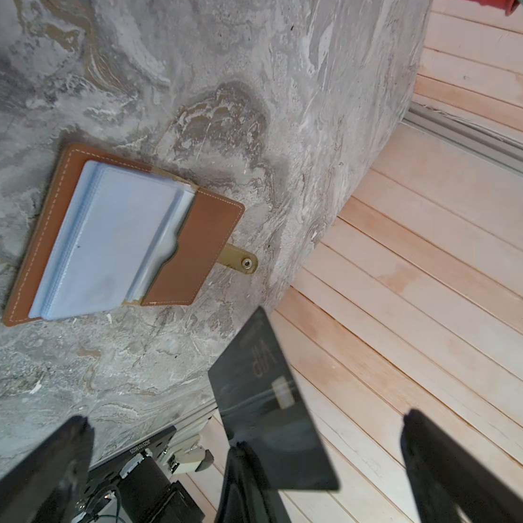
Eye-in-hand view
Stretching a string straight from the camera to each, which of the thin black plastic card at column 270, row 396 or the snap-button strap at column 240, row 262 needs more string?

the snap-button strap

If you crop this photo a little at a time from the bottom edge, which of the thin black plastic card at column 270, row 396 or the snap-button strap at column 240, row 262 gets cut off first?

the thin black plastic card

